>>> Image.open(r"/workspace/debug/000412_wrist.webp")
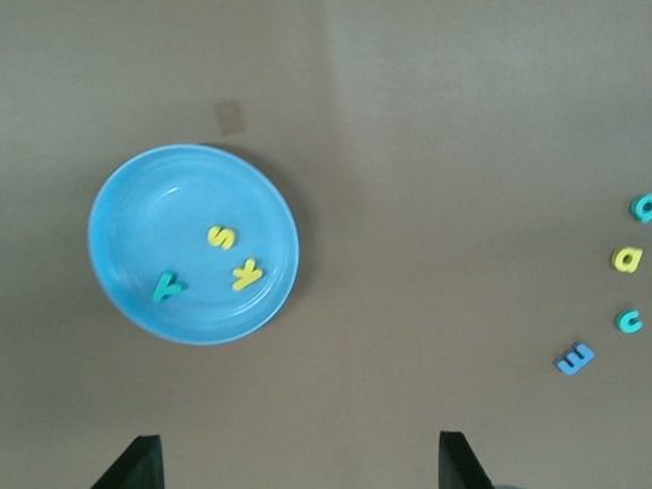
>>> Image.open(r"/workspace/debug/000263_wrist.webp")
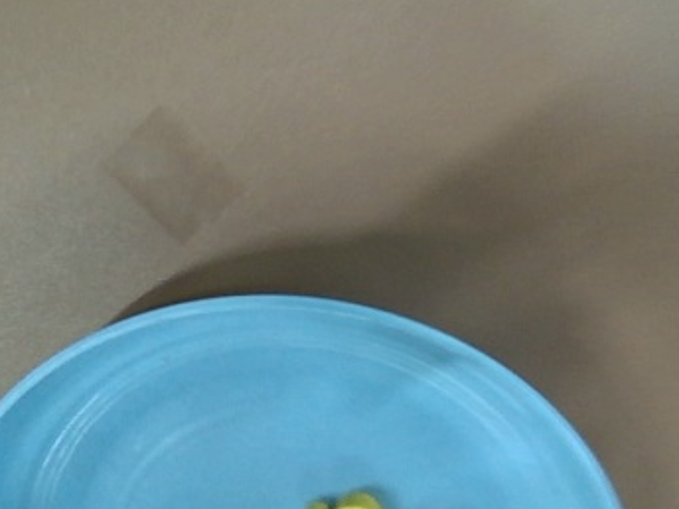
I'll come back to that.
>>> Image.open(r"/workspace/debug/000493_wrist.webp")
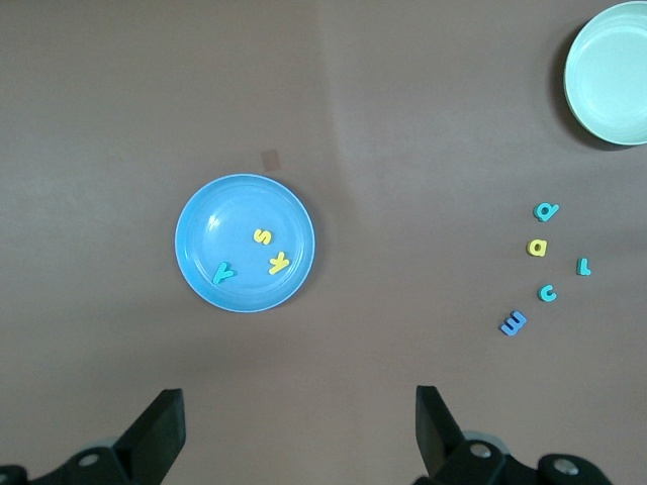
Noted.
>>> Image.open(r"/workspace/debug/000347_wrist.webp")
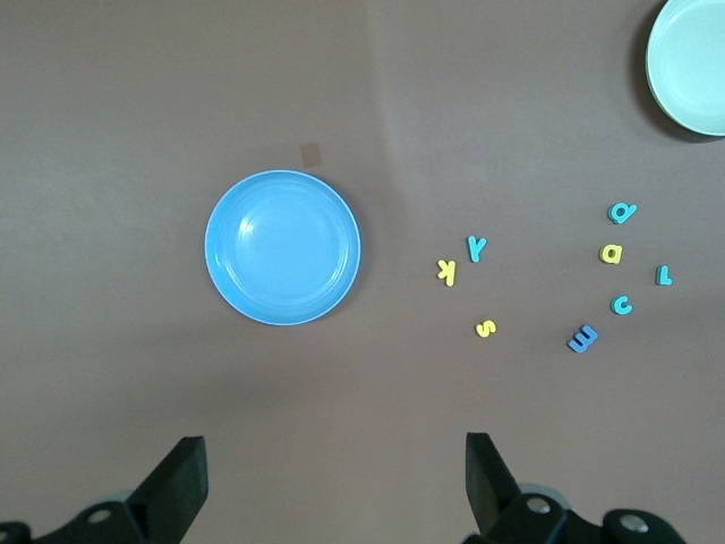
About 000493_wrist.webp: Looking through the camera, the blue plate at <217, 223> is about 570mm away.
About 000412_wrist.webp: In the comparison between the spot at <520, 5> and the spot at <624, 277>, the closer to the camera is the spot at <520, 5>.
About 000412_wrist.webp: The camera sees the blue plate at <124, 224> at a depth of 451mm.
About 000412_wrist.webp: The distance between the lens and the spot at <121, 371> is 508mm.
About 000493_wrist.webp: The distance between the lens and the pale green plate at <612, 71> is 564mm.
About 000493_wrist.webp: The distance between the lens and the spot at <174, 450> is 141mm.
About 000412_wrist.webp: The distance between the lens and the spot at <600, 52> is 420mm.
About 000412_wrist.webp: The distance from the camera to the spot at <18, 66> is 423mm.
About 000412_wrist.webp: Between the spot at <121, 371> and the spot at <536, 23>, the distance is 538mm.
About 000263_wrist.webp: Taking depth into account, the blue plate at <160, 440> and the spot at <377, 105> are 111mm apart.
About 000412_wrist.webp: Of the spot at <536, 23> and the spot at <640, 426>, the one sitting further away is the spot at <640, 426>.
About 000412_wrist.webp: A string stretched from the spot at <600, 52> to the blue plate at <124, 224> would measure 467mm.
